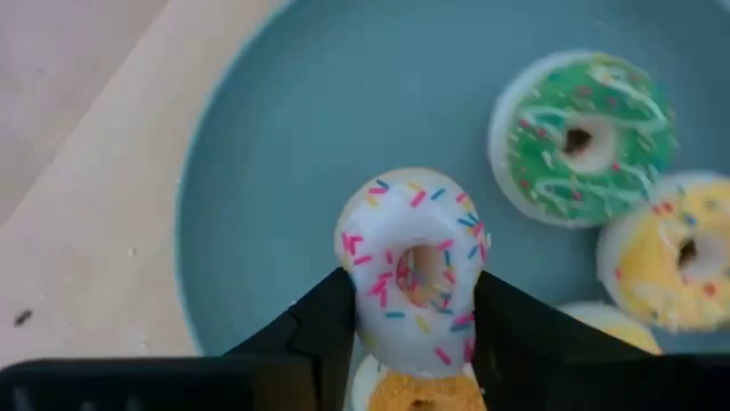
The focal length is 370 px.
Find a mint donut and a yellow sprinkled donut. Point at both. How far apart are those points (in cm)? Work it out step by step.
Mint donut: pixel (582, 144), depth ≈ 12.2 cm
Yellow sprinkled donut: pixel (665, 246), depth ≈ 12.2 cm
Gap in the image plane ≈ 4.4 cm
Depth gap = 12.2 − 12.2 = 0.0 cm
Straight-line distance = √(gap in the image plane² + depth gap²) = √(4.4² + 0.0²) = 4.4 cm
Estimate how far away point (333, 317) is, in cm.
7.3
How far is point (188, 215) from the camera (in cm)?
13.0
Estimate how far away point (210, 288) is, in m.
0.134
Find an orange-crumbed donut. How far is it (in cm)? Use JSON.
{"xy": [404, 393], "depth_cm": 13.5}
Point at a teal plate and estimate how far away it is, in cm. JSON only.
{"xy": [361, 87], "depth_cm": 13.0}
